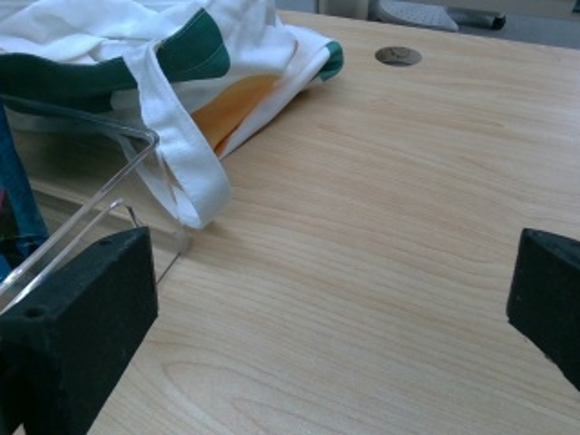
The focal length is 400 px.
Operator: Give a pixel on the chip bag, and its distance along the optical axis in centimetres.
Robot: No chip bag in view
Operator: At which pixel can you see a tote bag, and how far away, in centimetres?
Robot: <185, 55>, 22.9 cm
